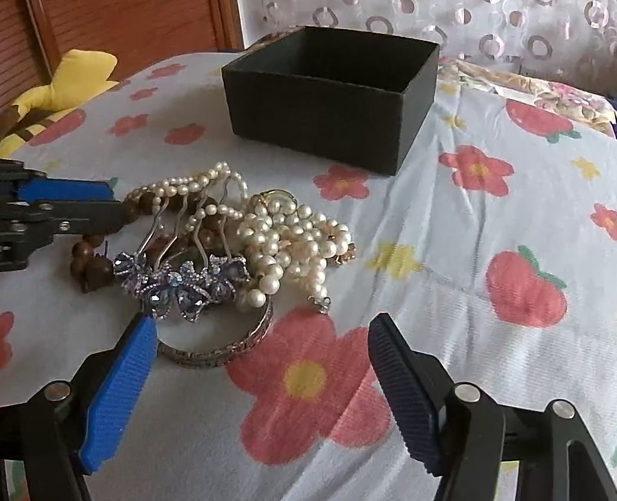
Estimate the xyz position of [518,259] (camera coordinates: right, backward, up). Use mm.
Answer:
(113, -170, -6)

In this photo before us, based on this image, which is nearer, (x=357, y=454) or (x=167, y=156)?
(x=357, y=454)

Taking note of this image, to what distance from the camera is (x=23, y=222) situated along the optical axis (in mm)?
121

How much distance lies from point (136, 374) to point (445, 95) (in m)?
0.333

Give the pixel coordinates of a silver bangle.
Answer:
[218,354]

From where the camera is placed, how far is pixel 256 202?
19.4cm

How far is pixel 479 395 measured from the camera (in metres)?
0.077

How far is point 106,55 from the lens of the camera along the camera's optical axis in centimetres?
54.8

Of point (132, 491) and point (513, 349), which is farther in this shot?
point (513, 349)

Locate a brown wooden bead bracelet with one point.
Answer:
(91, 263)

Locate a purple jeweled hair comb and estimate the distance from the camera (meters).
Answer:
(182, 284), 0.145 meters

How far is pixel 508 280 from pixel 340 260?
8.8 cm

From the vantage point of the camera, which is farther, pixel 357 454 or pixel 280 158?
pixel 280 158

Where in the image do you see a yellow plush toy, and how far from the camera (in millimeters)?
(53, 91), 514 millimeters

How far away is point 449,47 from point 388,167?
1948mm

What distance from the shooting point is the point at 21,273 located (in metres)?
0.173

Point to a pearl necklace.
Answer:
(299, 237)

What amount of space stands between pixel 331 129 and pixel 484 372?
162 millimetres

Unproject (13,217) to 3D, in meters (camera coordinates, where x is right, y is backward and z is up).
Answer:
(-0.127, -0.118, 0.013)

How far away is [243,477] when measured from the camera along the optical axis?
10.8 cm

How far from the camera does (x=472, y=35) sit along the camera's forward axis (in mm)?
1557

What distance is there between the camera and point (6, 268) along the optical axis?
4.21 inches
